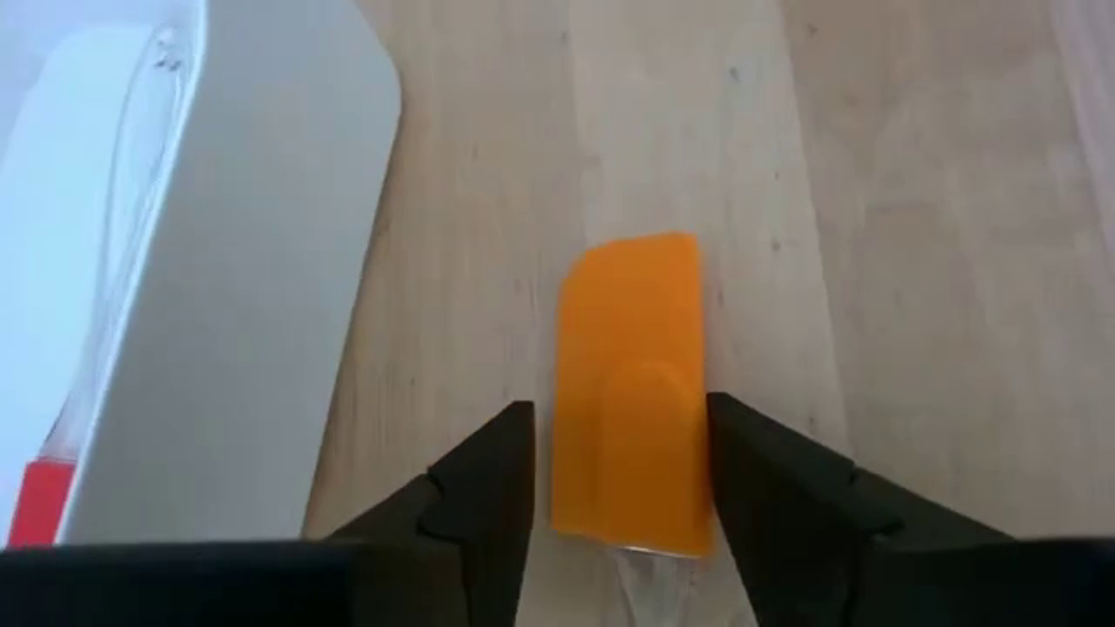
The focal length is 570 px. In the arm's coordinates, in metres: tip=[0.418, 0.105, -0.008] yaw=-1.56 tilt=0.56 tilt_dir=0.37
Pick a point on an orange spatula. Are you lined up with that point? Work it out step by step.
Orange spatula: pixel (631, 401)
Going straight down, the gripper lands at: (614, 417)
Gap right in the image ~ 0.005 m
Gap up in the image ~ 0.002 m
Image right, in the arm's axes = (cos(yaw), sin(yaw)) = (cos(-1.56), sin(-1.56)) = (0.011, -1.000)
Image up, in the arm's axes = (-sin(yaw), cos(yaw)) = (1.000, 0.011)
Move = gap right * image right + gap up * image up = 0.005 * (0.011, -1.000) + 0.002 * (1.000, 0.011) = (0.002, -0.005) m
New position = tip + move = (0.418, 0.105) + (0.002, -0.005) = (0.420, 0.100) m
Length of the move = sqrt(0.002**2 + (-0.005)**2) = 0.005 m
Lined up (within 0.02 m)? 0.005 < 0.02, so yes
